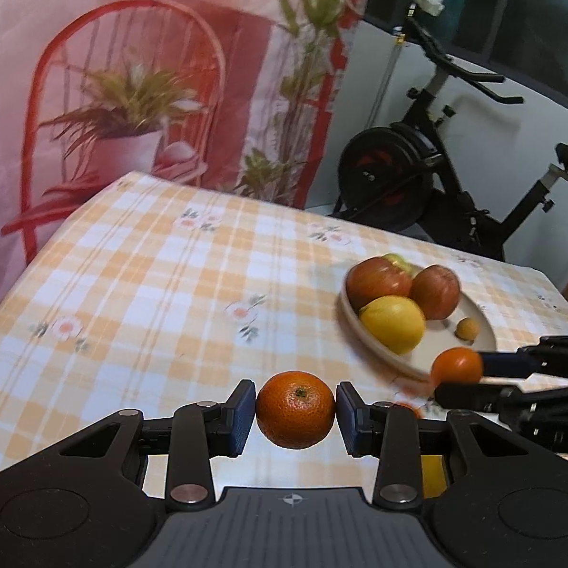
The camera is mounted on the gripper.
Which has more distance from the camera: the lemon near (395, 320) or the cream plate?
The farther one is the cream plate.
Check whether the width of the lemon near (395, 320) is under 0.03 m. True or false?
false
